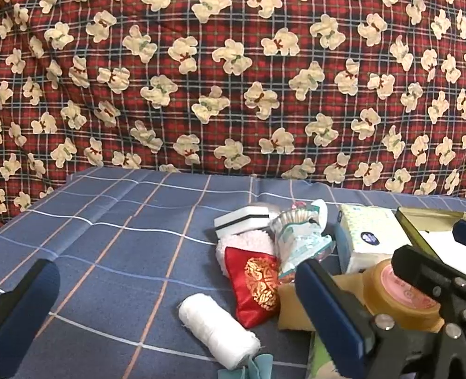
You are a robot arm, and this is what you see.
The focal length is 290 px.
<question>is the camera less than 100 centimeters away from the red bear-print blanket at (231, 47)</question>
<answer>yes</answer>
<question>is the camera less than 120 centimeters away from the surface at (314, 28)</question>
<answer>yes</answer>
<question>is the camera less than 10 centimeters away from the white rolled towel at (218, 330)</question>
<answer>no</answer>
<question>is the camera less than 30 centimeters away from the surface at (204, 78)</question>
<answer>no</answer>
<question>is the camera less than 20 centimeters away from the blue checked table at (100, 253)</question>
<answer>no</answer>
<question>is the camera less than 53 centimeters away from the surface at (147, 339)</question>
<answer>yes</answer>
